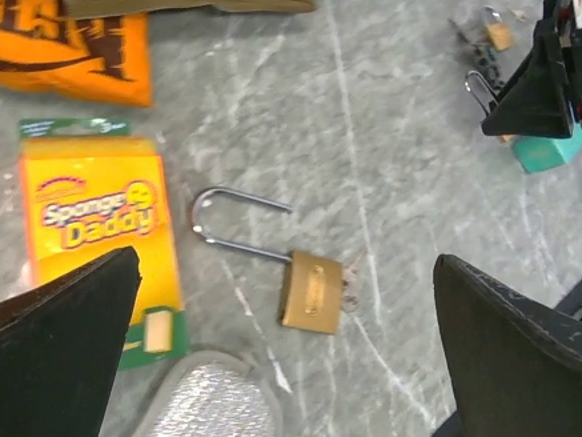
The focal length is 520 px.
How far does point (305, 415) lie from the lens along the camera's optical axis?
0.39 meters

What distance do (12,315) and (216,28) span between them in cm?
36.1

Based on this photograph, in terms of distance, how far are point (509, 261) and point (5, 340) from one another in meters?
0.52

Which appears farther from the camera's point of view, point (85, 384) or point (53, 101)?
point (53, 101)

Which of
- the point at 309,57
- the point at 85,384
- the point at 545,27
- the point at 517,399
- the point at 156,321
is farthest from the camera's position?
the point at 309,57

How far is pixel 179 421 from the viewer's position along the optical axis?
328mm

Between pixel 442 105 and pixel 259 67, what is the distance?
207 mm

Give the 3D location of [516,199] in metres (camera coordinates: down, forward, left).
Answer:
(-0.021, 0.551, -0.242)

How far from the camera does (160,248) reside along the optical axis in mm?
292

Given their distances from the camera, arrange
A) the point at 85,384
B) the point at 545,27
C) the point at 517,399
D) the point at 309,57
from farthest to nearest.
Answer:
the point at 309,57, the point at 545,27, the point at 85,384, the point at 517,399

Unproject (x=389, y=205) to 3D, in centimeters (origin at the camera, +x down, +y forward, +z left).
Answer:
(-1.1, 46.5, -8.8)

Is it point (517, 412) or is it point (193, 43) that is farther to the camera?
point (193, 43)

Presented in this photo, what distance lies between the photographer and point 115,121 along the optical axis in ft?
1.18

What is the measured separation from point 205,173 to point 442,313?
274 millimetres

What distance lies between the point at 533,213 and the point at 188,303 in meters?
0.39

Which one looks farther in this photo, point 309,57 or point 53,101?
point 309,57

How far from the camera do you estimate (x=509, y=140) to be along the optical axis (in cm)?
56.6

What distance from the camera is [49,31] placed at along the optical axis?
11.71 inches

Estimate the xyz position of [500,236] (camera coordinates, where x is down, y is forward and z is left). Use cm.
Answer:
(1.8, 52.6, -21.4)

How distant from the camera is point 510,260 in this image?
526 millimetres

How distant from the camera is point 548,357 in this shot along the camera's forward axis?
79 mm

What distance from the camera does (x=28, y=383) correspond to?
9.3cm

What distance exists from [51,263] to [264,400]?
0.17m
